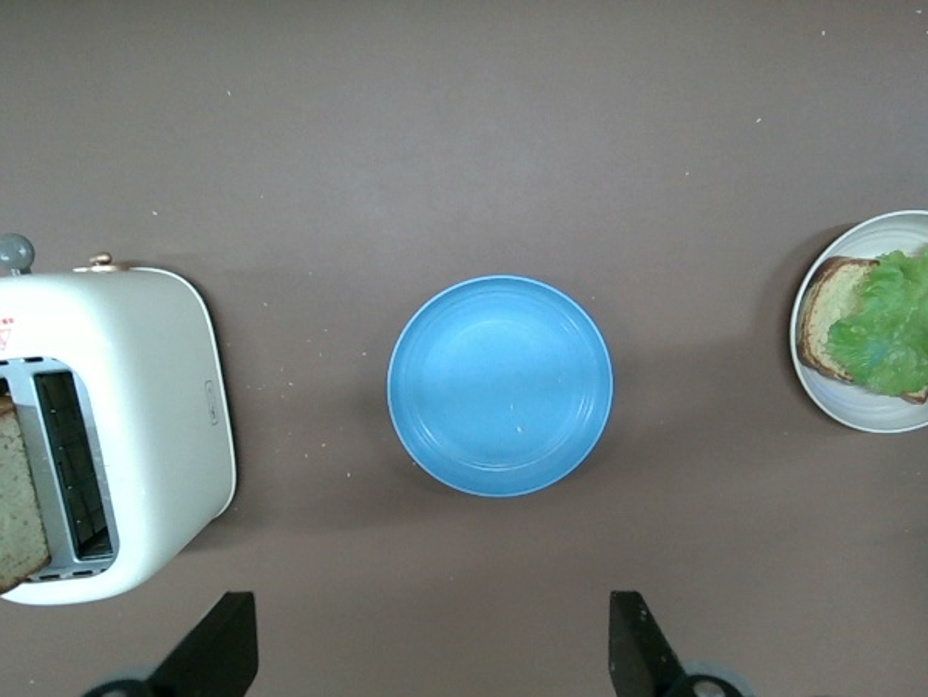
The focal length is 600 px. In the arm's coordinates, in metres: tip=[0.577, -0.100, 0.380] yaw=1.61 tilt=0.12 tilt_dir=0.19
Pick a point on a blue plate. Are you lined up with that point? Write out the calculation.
Blue plate: pixel (501, 370)
Where the gripper would land: (453, 360)
Error right in the image ≈ 0.042 m
Error up in the image ≈ -0.010 m
Image right, in the arm's axes = (cos(yaw), sin(yaw)) = (cos(1.61), sin(1.61)) = (-0.039, 0.999)
Image up, in the arm's axes = (-sin(yaw), cos(yaw)) = (-0.999, -0.039)
Move = error right * image right + error up * image up = 0.042 * (-0.039, 0.999) + (-0.010) * (-0.999, -0.039) = (0.008, 0.042) m
Goal = tip + move = (0.577, -0.100) + (0.008, 0.042) = (0.585, -0.058) m
Length of the move = sqrt(0.008^2 + 0.042^2) = 0.043 m
Lined up (within 0.02 m)? 0.043 >= 0.02, so no
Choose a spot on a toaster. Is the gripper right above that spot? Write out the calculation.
Toaster: pixel (102, 348)
Where the gripper would land: (453, 360)
Error right in the image ≈ -0.220 m
Error up in the image ≈ 0.041 m
Image right, in the arm's axes = (cos(yaw), sin(yaw)) = (cos(1.61), sin(1.61)) = (-0.039, 0.999)
Image up, in the arm's axes = (-sin(yaw), cos(yaw)) = (-0.999, -0.039)
Move = error right * image right + error up * image up = -0.220 * (-0.039, 0.999) + 0.041 * (-0.999, -0.039) = (-0.032, -0.221) m
Goal = tip + move = (0.577, -0.100) + (-0.032, -0.221) = (0.545, -0.321) m
Length of the move = sqrt((-0.032)^2 + (-0.221)^2) = 0.223 m
Lined up (within 0.02 m)? 0.223 >= 0.02, so no
